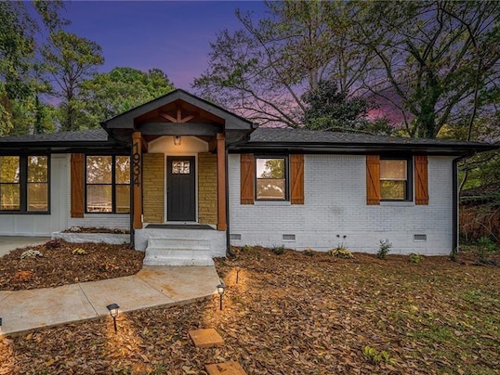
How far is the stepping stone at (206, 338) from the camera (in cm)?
284.4
